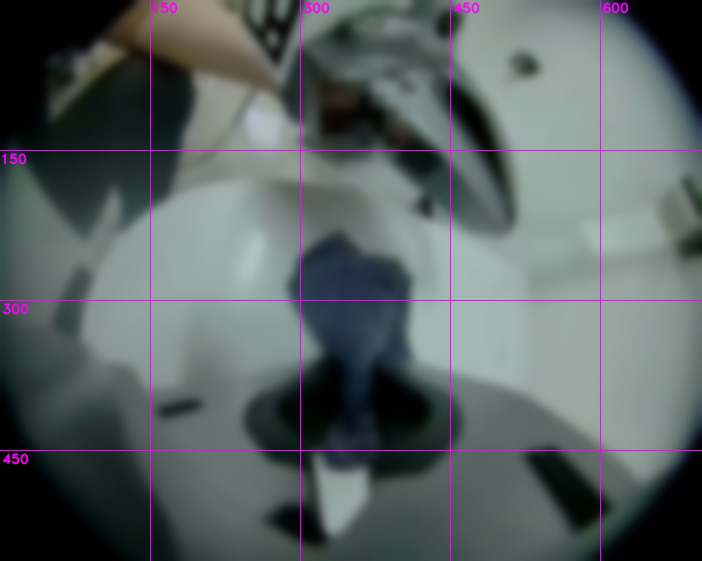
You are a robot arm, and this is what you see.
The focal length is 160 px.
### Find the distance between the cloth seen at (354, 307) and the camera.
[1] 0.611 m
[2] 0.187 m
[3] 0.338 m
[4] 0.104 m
[4]

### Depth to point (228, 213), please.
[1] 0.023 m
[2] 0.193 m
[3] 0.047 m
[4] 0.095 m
[4]

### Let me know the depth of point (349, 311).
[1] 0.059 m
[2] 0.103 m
[2]

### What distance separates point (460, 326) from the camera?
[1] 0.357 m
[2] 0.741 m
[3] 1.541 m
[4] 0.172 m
[4]

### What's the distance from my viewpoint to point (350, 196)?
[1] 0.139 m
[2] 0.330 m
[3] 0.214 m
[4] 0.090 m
[1]

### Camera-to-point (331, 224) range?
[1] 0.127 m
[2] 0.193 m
[1]

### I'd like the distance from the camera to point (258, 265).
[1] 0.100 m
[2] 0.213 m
[1]

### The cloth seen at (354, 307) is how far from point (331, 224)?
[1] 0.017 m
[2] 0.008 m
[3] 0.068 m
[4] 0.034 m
[3]

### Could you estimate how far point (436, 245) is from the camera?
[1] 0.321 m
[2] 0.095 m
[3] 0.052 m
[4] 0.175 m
[4]

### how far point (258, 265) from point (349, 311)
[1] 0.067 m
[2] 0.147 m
[1]

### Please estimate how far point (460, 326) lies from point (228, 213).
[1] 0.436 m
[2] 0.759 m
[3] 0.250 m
[3]

